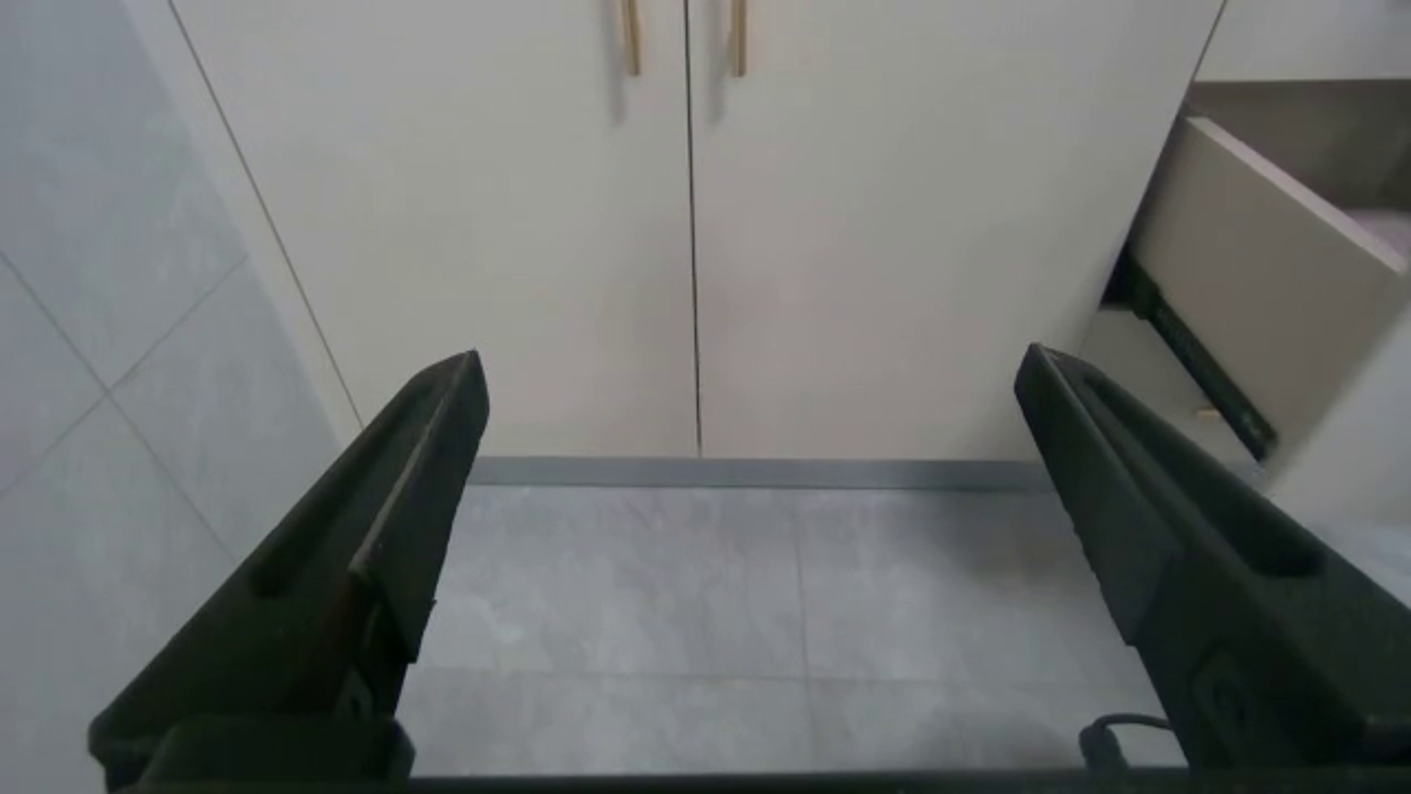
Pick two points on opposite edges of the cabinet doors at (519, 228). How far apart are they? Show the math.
True size: about 41.8 cm
Edge pixels: (272, 228), (691, 228)
Size in the image = 691 - 272 = 419 px
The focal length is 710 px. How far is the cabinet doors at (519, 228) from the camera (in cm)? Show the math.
Depth = focal length * true size / size in the image = 710 * 41.8 / 419 = 70.8 cm
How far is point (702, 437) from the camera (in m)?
0.91
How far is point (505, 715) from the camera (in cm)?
80.0
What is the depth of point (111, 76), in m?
0.55
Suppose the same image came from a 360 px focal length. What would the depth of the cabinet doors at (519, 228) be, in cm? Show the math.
Depth = focal length * true size / size in the image = 360 * 41.8 / 419 = 35.9 cm
